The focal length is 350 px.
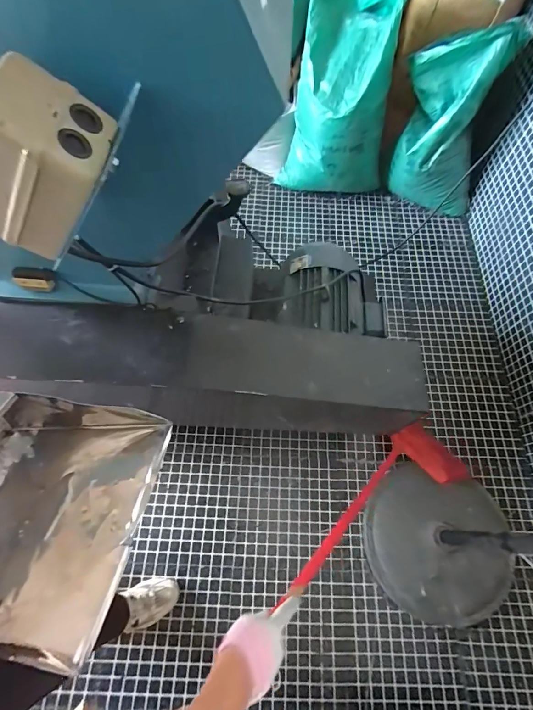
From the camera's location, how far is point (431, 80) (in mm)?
1187

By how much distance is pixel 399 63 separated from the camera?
4.615 ft

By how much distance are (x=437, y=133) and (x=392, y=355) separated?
101.7 centimetres

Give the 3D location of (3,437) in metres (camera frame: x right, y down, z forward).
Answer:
(-0.341, 0.108, 0.462)

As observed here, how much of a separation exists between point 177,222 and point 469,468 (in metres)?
1.070

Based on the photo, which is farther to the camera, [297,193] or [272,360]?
[297,193]

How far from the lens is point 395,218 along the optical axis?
1.510 meters

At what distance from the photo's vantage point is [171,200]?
60.8 centimetres

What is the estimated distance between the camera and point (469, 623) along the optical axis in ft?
2.818

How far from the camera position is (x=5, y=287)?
2.195ft

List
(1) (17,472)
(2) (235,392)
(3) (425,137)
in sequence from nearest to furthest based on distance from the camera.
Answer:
(1) (17,472)
(2) (235,392)
(3) (425,137)

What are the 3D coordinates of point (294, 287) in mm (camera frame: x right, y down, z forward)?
(72, -164, 851)

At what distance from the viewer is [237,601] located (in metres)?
0.352

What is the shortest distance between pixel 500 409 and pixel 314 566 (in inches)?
35.50

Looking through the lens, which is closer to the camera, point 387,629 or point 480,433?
point 387,629

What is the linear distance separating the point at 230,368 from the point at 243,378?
3.1cm

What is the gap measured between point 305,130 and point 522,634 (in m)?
1.742

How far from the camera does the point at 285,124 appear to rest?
138.2 cm

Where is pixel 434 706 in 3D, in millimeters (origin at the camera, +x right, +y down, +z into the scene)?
(407, 850, 810)

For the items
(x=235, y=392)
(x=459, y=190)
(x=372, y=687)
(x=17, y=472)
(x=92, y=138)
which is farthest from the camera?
(x=459, y=190)

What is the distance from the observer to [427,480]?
3.314 ft

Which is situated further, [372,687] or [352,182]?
[352,182]

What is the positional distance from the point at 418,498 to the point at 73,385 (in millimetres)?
939
